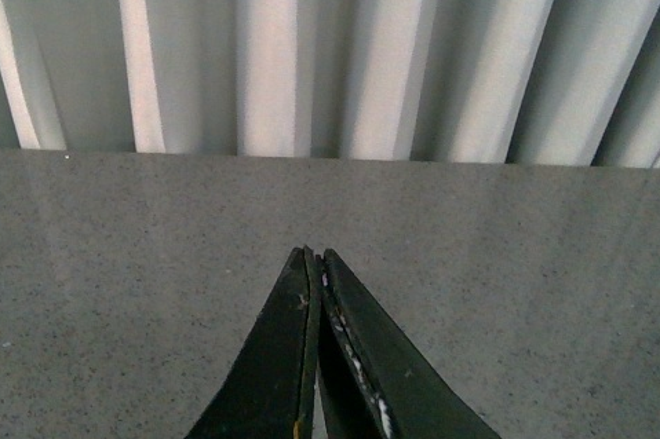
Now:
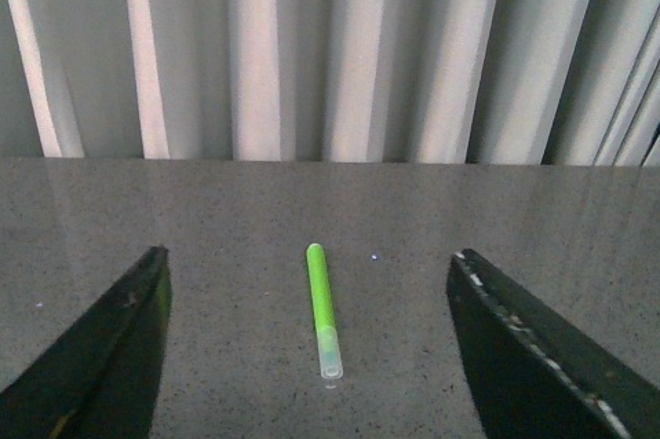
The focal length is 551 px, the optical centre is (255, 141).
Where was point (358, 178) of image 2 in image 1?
[384, 180]
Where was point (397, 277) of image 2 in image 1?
[439, 310]
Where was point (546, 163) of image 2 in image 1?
[596, 164]
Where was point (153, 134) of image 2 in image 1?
[146, 126]
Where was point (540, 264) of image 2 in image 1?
[607, 295]
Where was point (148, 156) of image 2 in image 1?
[140, 149]
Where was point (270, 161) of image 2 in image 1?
[282, 157]
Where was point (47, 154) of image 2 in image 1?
[23, 145]
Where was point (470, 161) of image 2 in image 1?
[511, 161]
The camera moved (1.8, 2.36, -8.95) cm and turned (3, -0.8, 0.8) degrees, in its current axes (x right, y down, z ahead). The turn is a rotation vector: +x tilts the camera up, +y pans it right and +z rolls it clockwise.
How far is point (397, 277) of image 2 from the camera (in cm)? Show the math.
Match in image 1: (439, 310)
Lens distortion: small
Corrected for the turn = (439, 310) rotated by (-3, 0.8, -0.8) degrees = (454, 340)
Disparity in y = 340 - 277 = 63 px
Pixels from centre = 340 - 141 = 199 px
Depth = (focal length * move down - pixels from centre * move ahead) / disparity = (551 * 2.36 - 199 * (-8.95)) / 63 = (1300.36 - (-1781.05)) / 63 = 3081.41 / 63 = 48.9 cm
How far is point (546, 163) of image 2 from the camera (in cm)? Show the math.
Match in image 1: (596, 164)
Lens distortion: small
Corrected for the turn = (596, 164) rotated by (-3, 0.8, -0.8) degrees = (608, 188)
Disparity in x = 608 - 546 = 62 px
Pixels from centre = 608 - 255 = 353 px
Depth = (focal length * move right - pixels from centre * move ahead) / disparity = (551 * 1.8 - 353 * (-8.95)) / 62 = (991.8 - (-3159.35)) / 62 = 4151.15 / 62 = 67.0 cm
